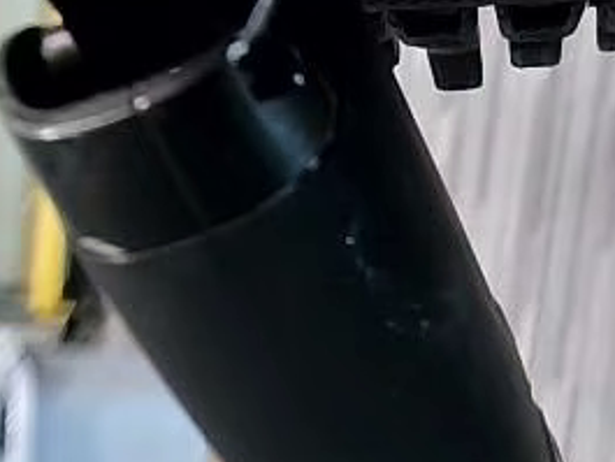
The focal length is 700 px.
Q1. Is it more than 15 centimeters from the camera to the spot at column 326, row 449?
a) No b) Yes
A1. a)

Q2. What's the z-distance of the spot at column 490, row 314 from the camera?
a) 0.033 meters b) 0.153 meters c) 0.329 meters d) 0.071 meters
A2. d)

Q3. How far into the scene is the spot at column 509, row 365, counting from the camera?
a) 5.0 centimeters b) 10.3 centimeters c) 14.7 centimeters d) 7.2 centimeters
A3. d)

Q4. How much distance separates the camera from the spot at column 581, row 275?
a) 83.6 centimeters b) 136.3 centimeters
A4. a)

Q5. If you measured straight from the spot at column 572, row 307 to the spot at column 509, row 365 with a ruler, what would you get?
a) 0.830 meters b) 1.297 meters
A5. a)

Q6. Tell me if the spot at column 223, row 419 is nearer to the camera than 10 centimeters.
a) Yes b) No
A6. a)

